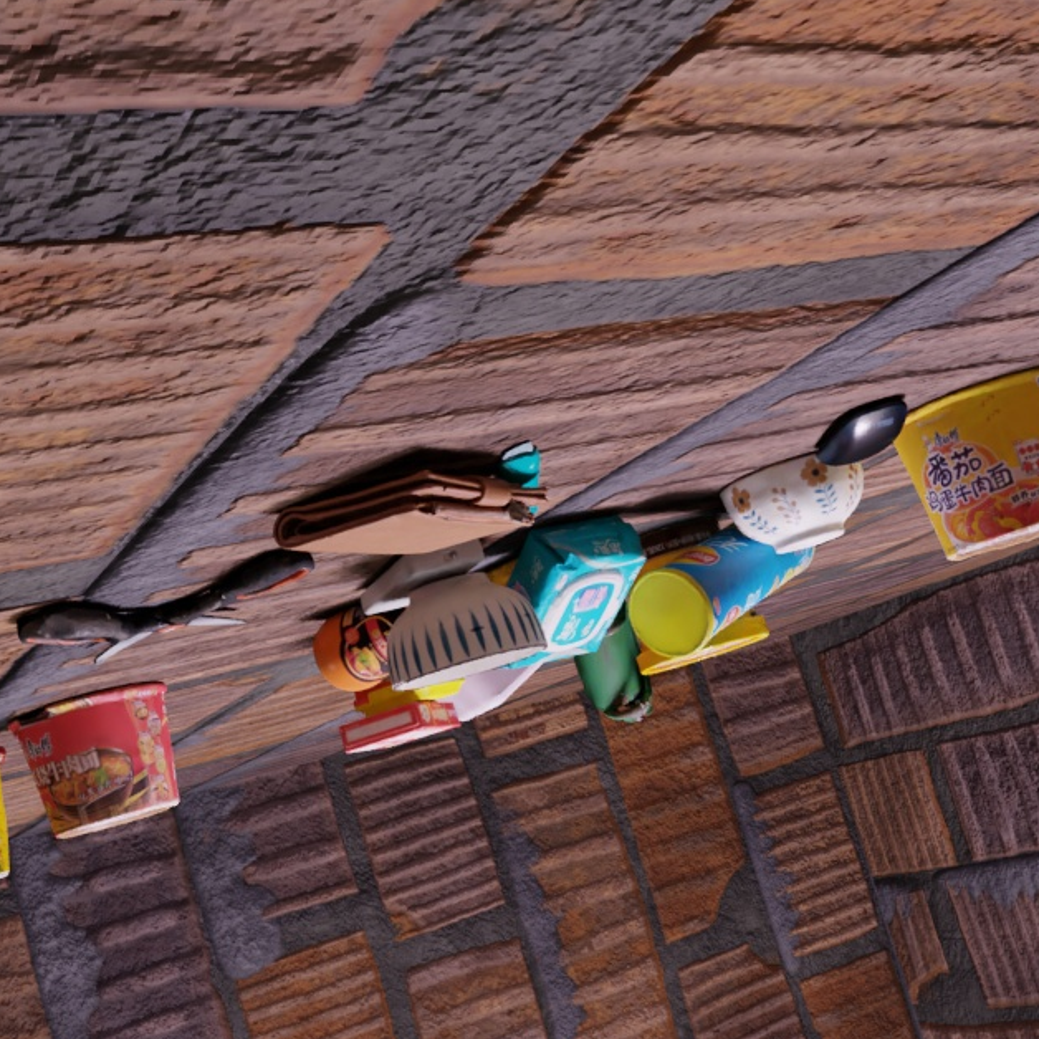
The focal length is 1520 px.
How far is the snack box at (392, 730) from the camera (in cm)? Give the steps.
Edge pixels: (341, 743), (455, 710)
Real span across the line of sight: about 10.8 cm
Span in the image = sqrt((455 - 341)^2 + (743 - 710)^2) = 119 px
Depth = focal length * real span / span in the image = 1520 * 10.8 / 119 = 137.9 cm
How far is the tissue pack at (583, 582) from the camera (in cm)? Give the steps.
Edge pixels: (576, 521), (576, 656)
Real span across the line of sight: about 10.4 cm
Span in the image = 656 - 521 = 135 px
Depth = focal length * real span / span in the image = 1520 * 10.4 / 135 = 117.1 cm
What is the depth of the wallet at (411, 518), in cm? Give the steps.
Edge pixels: (284, 548), (543, 489)
Real span across the line of sight: about 14.9 cm
Span in the image = sqrt((543 - 284)^2 + (548 - 489)^2) = 266 px
Depth = focal length * real span / span in the image = 1520 * 14.9 / 266 = 85.1 cm
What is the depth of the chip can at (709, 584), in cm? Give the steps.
Edge pixels: (665, 657), (807, 547)
Real span across the line of sight: about 14.6 cm
Span in the image = sqrt((807 - 665)^2 + (657 - 547)^2) = 180 px
Depth = focal length * real span / span in the image = 1520 * 14.6 / 180 = 123.3 cm
